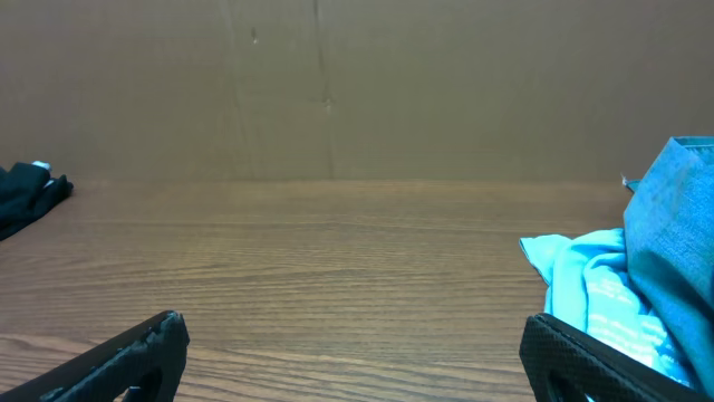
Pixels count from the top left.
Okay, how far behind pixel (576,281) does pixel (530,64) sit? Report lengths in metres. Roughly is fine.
0.20
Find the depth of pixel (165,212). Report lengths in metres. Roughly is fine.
0.57
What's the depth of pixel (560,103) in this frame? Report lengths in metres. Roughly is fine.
0.54
